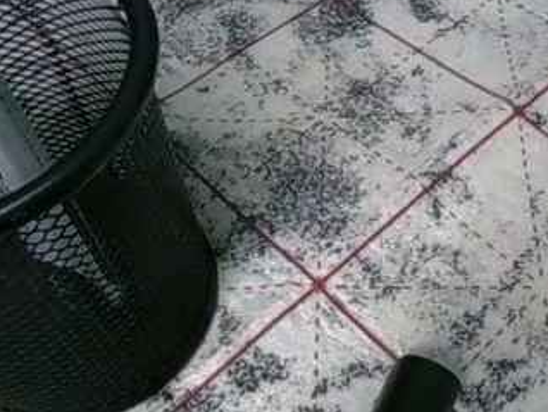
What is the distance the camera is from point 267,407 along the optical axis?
0.189 metres

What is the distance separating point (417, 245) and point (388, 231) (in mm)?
11

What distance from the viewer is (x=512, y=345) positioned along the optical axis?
19.2 cm

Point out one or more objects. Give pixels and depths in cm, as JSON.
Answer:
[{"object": "pen holder", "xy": [64, 302], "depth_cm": 14.7}]

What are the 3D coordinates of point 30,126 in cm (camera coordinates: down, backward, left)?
(-1.8, -16.9, 5.7)

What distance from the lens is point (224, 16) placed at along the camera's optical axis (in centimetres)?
28.6

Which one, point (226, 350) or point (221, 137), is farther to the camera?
point (221, 137)

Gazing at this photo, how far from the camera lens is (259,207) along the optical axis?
9.01 inches

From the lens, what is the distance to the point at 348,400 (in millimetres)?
188

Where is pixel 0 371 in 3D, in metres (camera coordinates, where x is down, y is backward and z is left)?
(0.039, -0.162, 0.063)

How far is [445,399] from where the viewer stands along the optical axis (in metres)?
0.173

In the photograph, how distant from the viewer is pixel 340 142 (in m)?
0.242

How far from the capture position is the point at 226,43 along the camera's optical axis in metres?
0.277

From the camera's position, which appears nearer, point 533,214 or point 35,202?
point 35,202

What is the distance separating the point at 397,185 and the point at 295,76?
63mm

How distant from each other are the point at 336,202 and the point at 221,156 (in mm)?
45

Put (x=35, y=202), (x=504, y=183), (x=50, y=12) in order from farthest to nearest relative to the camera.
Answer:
(x=504, y=183) > (x=50, y=12) > (x=35, y=202)
